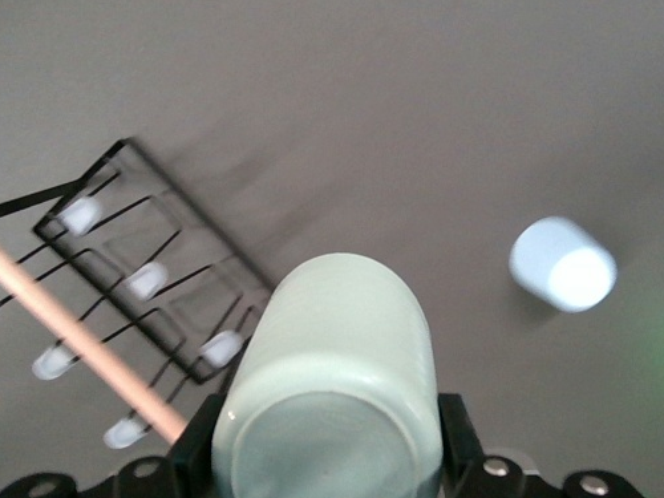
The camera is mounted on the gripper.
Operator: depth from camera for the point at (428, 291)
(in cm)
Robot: It's about 52.9 cm away.
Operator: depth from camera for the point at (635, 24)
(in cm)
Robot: It's about 46.1 cm away.
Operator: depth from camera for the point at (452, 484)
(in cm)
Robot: It's about 12.3 cm away.
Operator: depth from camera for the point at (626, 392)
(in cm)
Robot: It's about 56.2 cm away.
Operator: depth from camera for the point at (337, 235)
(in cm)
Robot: It's about 51.3 cm away.
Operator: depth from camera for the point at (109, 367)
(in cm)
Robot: It's about 35.4 cm away.
